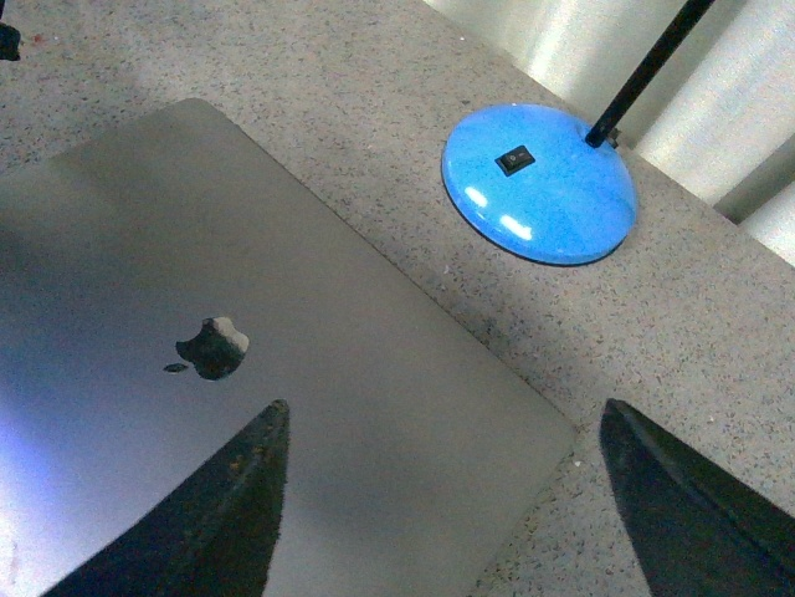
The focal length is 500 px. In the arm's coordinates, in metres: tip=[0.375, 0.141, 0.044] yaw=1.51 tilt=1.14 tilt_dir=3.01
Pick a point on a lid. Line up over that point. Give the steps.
Lid: at (188, 347)
Going straight down, the gripper lands at: (360, 534)
Error right in the image ≈ -0.086 m
Error up in the image ≈ 0.076 m
Image right, in the arm's axes = (cos(yaw), sin(yaw)) = (cos(1.51), sin(1.51)) = (0.061, 0.998)
Image up, in the arm's axes = (-sin(yaw), cos(yaw)) = (-0.998, 0.061)
Move = error right · image right + error up · image up = -0.086 · (0.061, 0.998) + 0.076 · (-0.998, 0.061) = (-0.081, -0.081) m
Target = tip + move = (0.375, 0.141) + (-0.081, -0.081) = (0.294, 0.060) m
Length of the move = √((-0.081)² + (-0.081)²) = 0.115 m
Already lined up (within 0.02 m)? 0.115 ≥ 0.02, so no
